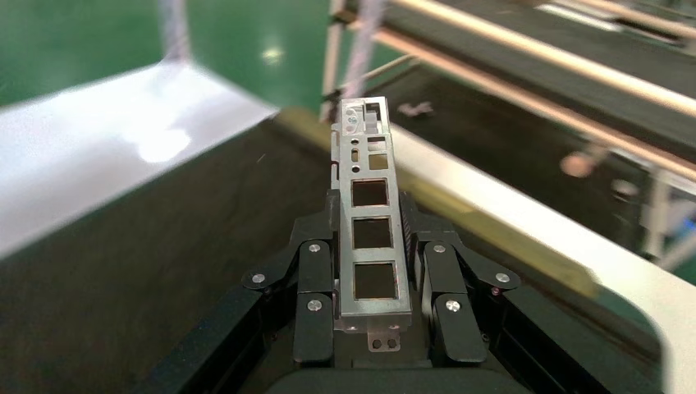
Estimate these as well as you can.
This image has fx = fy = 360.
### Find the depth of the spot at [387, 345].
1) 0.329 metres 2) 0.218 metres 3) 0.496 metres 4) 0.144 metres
4

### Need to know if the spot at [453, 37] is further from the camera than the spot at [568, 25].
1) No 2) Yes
1

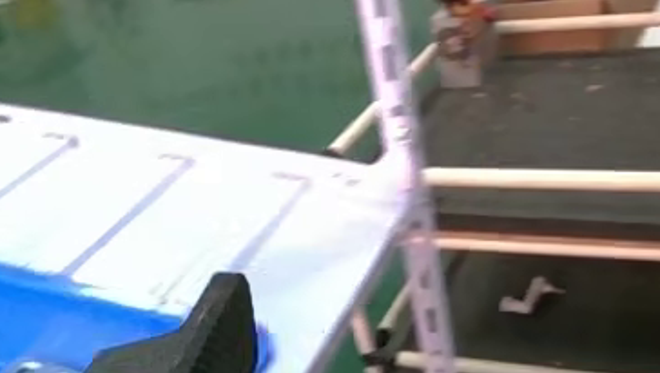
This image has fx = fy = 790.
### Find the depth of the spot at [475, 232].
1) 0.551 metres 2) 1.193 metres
2

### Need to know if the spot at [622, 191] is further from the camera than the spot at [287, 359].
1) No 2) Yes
2

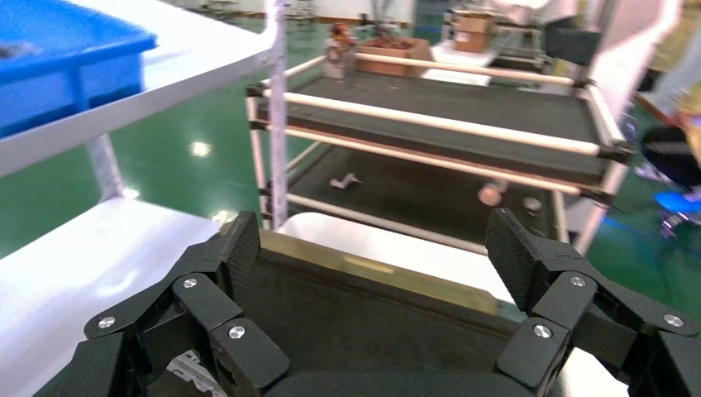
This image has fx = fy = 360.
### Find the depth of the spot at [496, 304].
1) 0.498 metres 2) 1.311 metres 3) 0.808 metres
1

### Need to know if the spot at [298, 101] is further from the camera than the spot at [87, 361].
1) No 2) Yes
2

